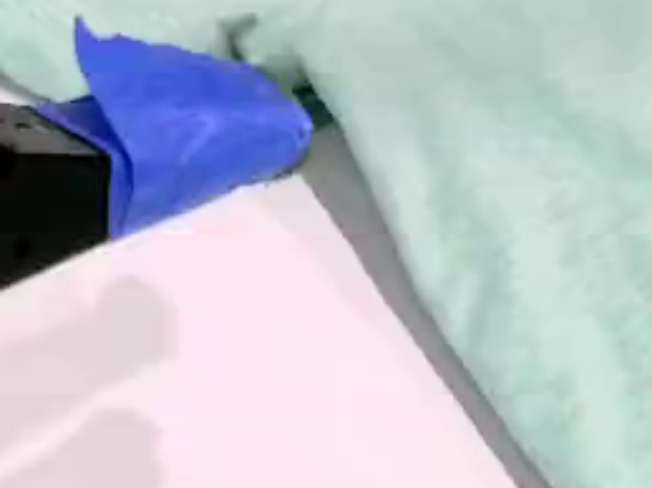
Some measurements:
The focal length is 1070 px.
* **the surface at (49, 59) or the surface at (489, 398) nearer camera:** The surface at (489, 398)
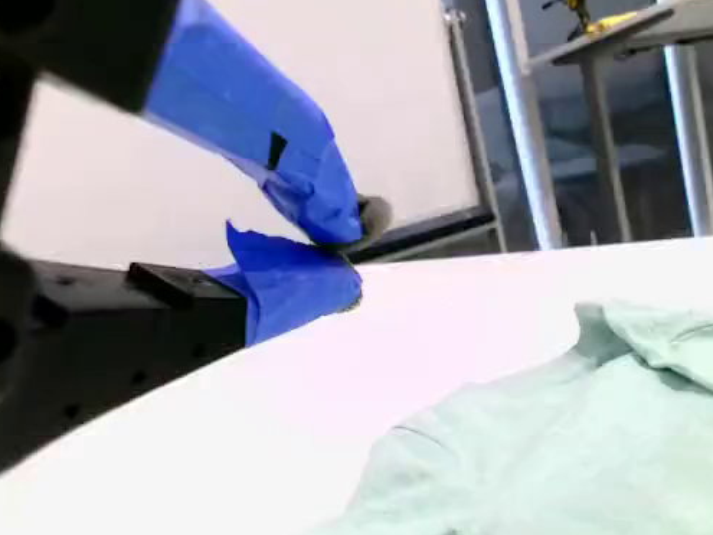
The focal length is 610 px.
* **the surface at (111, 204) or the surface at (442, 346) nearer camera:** The surface at (442, 346)
